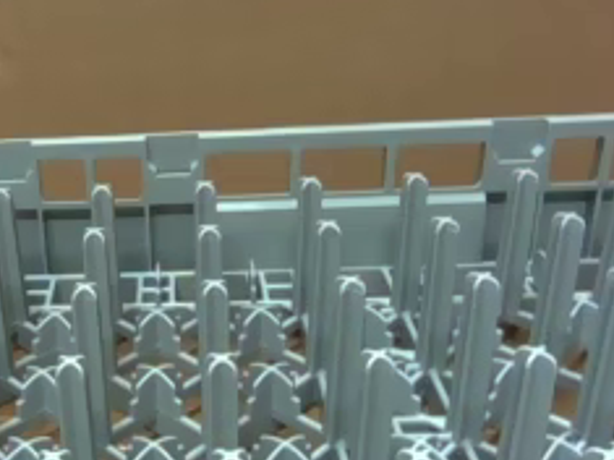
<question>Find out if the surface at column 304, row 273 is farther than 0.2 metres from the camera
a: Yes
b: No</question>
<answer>a: Yes</answer>
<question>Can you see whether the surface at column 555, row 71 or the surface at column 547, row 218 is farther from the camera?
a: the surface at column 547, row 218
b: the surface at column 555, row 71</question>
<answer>b: the surface at column 555, row 71</answer>
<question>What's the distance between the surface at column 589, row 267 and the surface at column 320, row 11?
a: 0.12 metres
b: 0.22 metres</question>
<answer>b: 0.22 metres</answer>
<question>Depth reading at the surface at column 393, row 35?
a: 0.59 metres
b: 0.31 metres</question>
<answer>a: 0.59 metres</answer>
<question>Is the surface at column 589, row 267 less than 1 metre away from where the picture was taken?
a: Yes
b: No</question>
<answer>a: Yes</answer>
